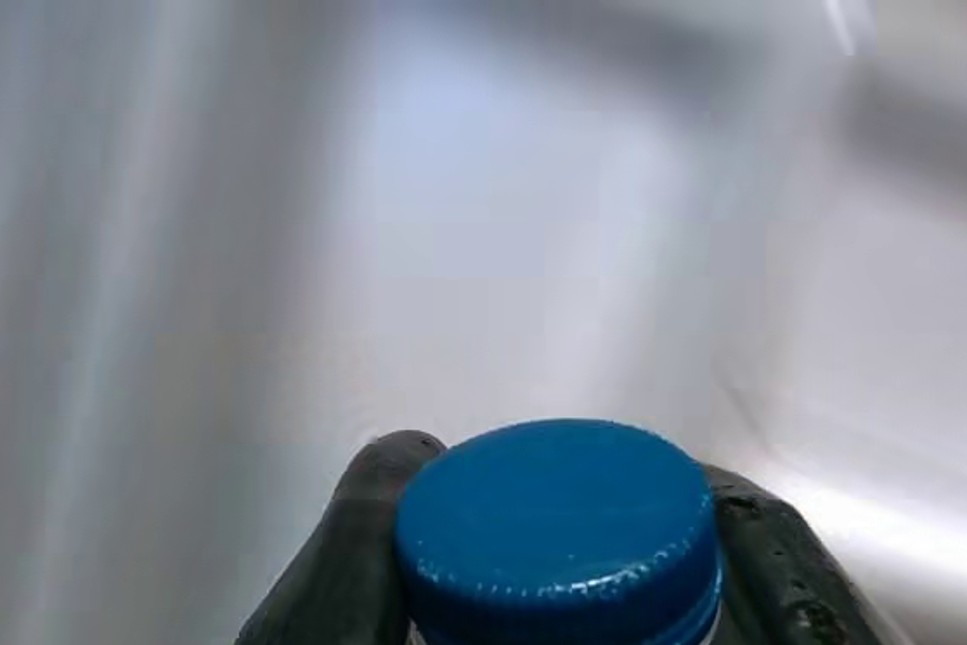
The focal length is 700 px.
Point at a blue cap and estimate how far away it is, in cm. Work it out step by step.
Location: (560, 553)
Edge pixels: (405, 584), (716, 538)
Span in the image = √((716 − 405)² + (584 − 538)²) = 314 px
True span ≈ 2.9 cm
Distance from the camera = focal length × true span ÷ span in the image = 700 × 2.9 ÷ 314 = 6.5 cm
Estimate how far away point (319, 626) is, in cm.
6.0
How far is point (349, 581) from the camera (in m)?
0.064
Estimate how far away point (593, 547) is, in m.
0.063
